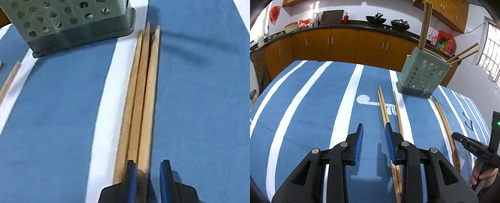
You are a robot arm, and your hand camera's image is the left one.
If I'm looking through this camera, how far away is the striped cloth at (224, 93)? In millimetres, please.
157
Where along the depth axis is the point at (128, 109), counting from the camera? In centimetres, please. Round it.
17
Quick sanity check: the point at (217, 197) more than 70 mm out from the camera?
Yes.
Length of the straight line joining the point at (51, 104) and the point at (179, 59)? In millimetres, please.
121
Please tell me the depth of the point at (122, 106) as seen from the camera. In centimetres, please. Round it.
18
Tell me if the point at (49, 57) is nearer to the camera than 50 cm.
Yes.
